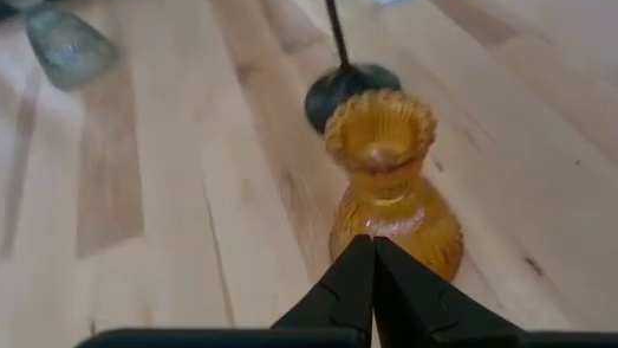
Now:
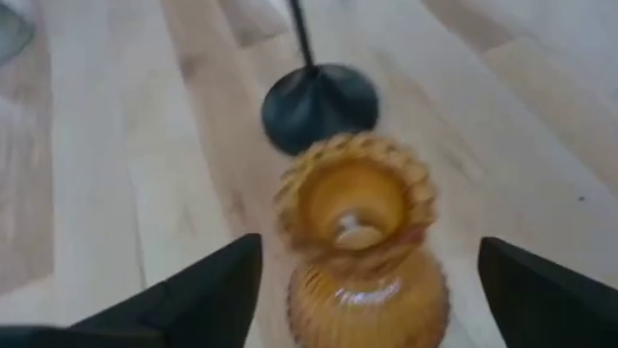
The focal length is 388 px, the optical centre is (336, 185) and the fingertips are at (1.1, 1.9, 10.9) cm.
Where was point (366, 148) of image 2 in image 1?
[387, 100]
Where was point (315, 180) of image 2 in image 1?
[351, 121]
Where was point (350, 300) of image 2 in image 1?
[379, 231]
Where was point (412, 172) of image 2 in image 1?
[419, 110]
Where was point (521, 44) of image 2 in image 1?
[526, 39]
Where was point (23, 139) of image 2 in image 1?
[113, 135]
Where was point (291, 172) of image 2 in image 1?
[333, 119]
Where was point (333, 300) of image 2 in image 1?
[367, 226]
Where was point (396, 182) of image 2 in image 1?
[407, 119]
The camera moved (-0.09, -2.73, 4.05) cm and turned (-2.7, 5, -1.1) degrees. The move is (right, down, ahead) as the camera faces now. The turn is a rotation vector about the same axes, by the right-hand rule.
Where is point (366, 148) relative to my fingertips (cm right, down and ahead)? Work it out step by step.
In image 1: (387, 100)
Lens distortion: small
Corrected for the turn = (387, 100) rotated by (2.7, -5, 1.1) degrees = (355, 82)
Parallax in y = 82 - 148 = -66 px
Pixels from centre = 82 - 185 = -103 px
Depth = (focal length * move down - pixels from centre * move ahead) / parallax = (388 * (-2.73) - (-103) * 4.05) / (-66) = (-1059.24 - (-417.15)) / (-66) = -642.09 / (-66) = 9.7 cm
Right of the camera = (x - centre x) * depth / focal length = (366 - 336) * 9.7 / 388 = 0.8 cm
Down from the camera = (y - centre y) * depth / focal length = (148 - 185) * 9.7 / 388 = -0.9 cm
From the fingertips = (right, down, depth) - fingertips = (0.8, -0.9, 9.7) - (1.1, 1.9, 10.9) = (-0.3, -2.8, -1.2) cm
Between the fingers? no
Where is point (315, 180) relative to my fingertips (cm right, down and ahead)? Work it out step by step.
In image 1: (351, 121)
Lens distortion: small
Corrected for the turn = (351, 121) rotated by (2.7, -5, 1.1) degrees = (319, 102)
Parallax in y = 102 - 180 = -78 px
Pixels from centre = 102 - 185 = -83 px
Depth = (focal length * move down - pixels from centre * move ahead) / parallax = (388 * (-2.73) - (-83) * 4.05) / (-78) = (-1059.24 - (-336.15)) / (-78) = -723.09 / (-78) = 9.3 cm
Right of the camera = (x - centre x) * depth / focal length = (315 - 336) * 9.3 / 388 = -0.5 cm
Down from the camera = (y - centre y) * depth / focal length = (180 - 185) * 9.3 / 388 = -0.1 cm
From the fingertips = (right, down, depth) - fingertips = (-0.5, -0.1, 9.3) - (1.1, 1.9, 10.9) = (-1.6, -2.0, -1.6) cm
Between the fingers? no
